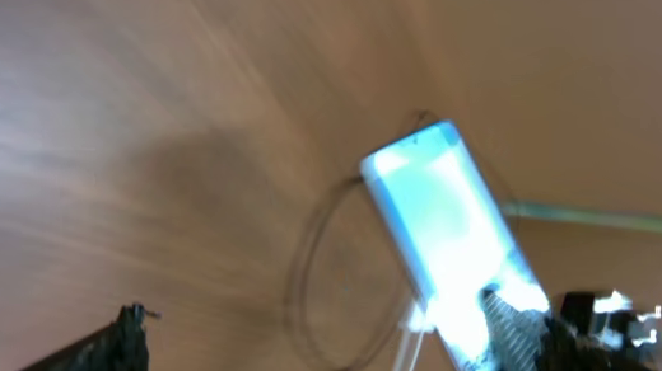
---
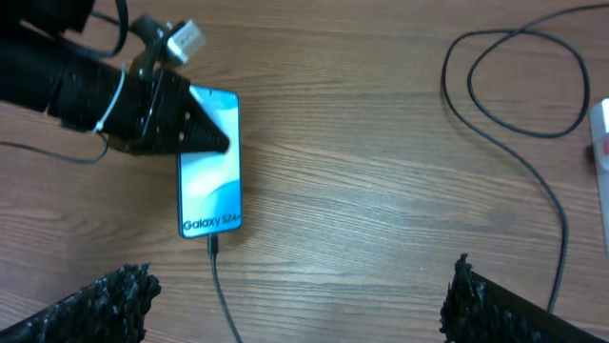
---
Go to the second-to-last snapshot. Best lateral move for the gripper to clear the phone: left.
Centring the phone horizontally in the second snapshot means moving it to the right.
